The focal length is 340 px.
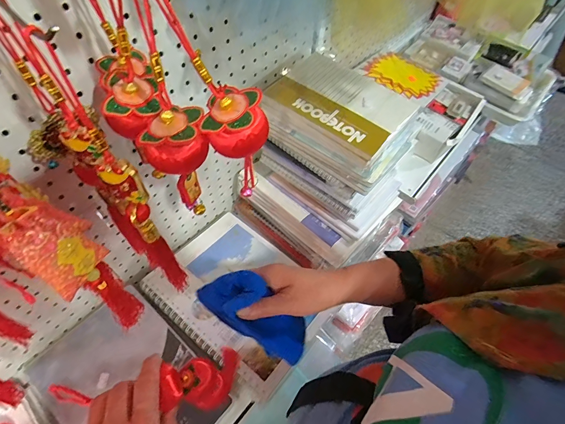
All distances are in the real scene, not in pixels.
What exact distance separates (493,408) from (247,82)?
0.484m

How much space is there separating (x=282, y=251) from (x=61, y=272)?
18.18 inches

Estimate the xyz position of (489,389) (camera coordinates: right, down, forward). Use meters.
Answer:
(0.136, 0.116, 0.219)

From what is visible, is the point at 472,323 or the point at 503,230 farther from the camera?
the point at 503,230

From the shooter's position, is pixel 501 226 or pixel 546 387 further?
pixel 501 226

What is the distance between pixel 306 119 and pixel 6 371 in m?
0.563

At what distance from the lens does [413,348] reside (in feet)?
0.925

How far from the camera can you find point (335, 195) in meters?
0.541

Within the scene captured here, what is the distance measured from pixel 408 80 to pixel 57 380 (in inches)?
34.55

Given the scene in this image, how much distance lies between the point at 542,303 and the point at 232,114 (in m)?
0.272

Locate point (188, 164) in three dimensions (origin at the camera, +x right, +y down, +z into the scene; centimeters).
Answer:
(-8.2, -4.2, 29.0)

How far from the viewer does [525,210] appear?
67.43 inches

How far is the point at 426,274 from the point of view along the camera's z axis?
38.8 centimetres

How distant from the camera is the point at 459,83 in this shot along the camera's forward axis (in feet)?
2.757

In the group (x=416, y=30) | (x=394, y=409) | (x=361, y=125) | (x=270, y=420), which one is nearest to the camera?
(x=394, y=409)

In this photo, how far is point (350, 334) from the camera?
2.728 feet

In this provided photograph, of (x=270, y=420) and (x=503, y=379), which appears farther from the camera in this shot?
(x=270, y=420)

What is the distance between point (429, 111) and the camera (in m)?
0.733

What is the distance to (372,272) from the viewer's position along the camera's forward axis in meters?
0.394

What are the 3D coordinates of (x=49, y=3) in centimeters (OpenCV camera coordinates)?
(-19.3, -17.3, 27.8)

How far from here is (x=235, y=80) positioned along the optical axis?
505mm

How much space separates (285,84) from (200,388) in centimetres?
43.4

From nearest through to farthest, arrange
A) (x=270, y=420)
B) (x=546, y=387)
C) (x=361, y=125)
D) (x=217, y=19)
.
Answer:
(x=546, y=387)
(x=217, y=19)
(x=361, y=125)
(x=270, y=420)
